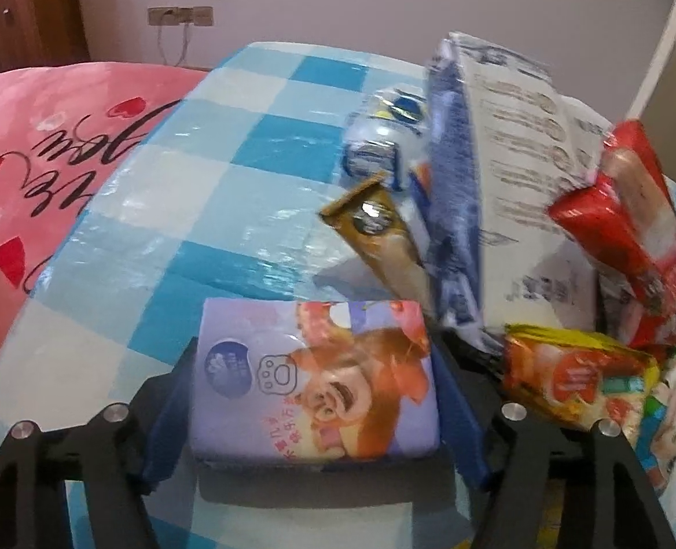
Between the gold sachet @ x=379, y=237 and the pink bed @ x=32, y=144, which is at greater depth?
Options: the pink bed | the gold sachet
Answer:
the pink bed
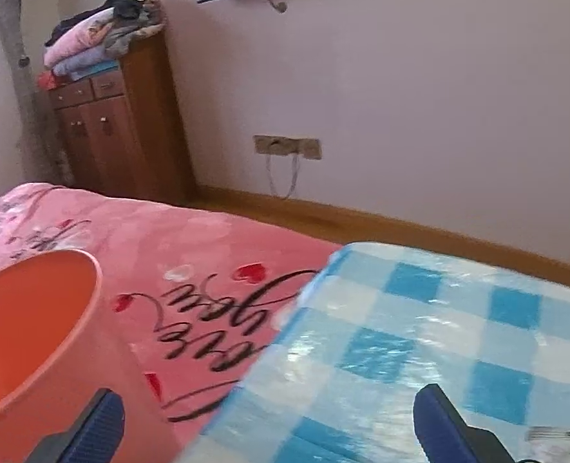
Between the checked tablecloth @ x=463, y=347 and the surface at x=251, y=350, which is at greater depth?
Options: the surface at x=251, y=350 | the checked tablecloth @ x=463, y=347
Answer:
the surface at x=251, y=350
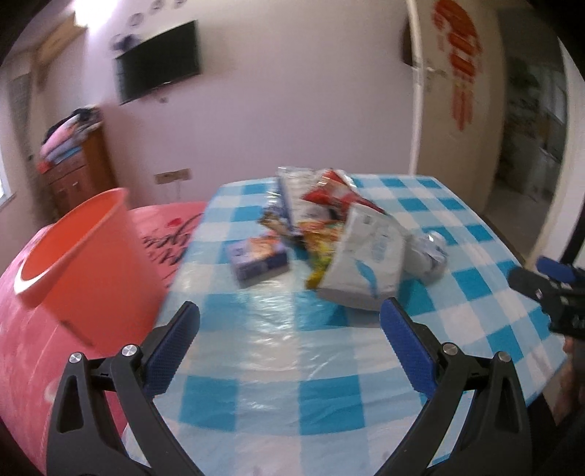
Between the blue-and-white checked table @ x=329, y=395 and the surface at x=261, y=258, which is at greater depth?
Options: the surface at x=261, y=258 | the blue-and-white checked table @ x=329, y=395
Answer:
the surface at x=261, y=258
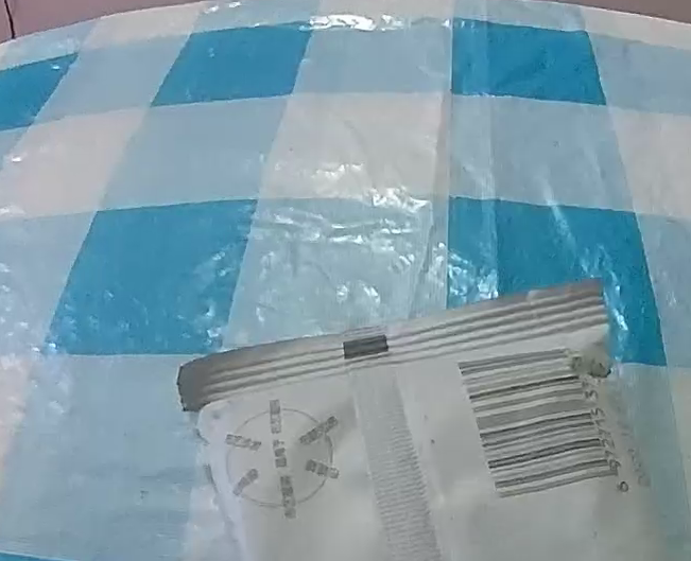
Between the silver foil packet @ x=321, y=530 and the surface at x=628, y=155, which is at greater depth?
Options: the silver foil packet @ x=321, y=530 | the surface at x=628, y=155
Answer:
the surface at x=628, y=155
